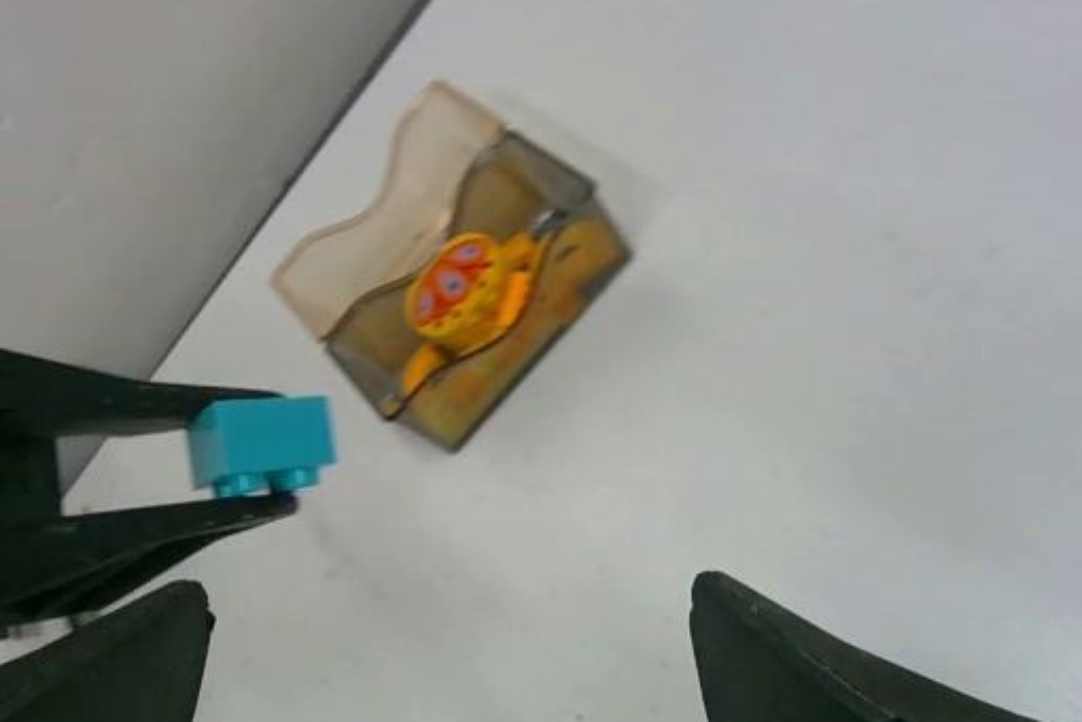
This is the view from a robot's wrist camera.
How much is the width of the cyan block in inches? A rough figure will do. Spell it out.
One inch
what depth is the cyan block at
Report lengths in inches. A rough figure will do. Spell it out.
Nine inches
